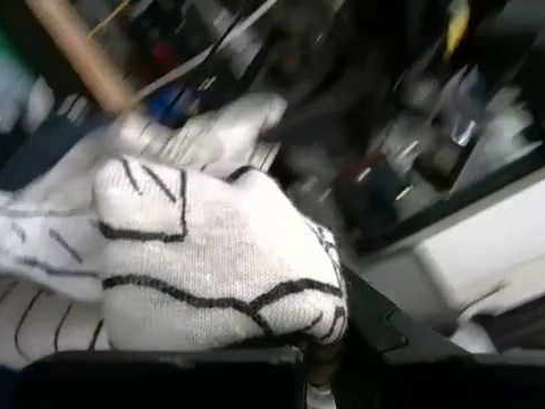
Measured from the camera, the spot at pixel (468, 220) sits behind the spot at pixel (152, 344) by 2644 mm.
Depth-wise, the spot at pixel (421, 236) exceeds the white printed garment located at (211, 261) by 2723 mm.
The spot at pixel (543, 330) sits 388 mm from the camera.
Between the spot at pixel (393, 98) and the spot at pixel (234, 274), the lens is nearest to the spot at pixel (234, 274).
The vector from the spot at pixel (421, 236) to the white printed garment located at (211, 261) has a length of 2964 mm.
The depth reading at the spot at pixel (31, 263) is 102 mm.
